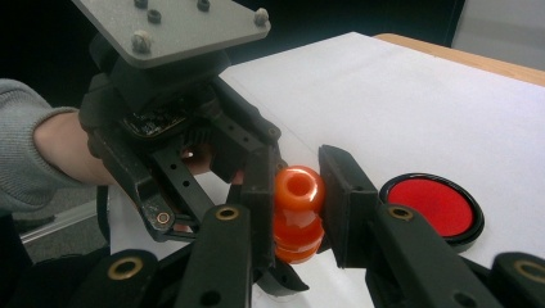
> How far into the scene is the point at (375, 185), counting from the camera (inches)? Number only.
9.6
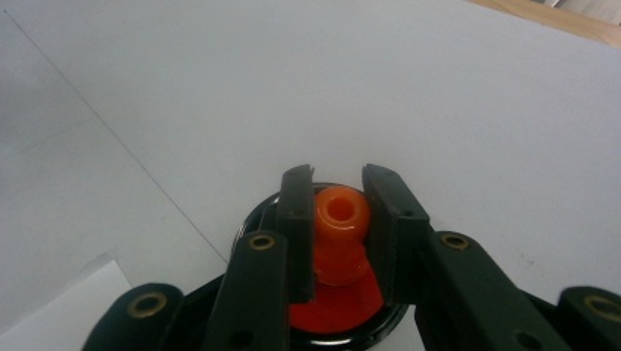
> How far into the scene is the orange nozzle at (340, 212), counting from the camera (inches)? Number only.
3.8
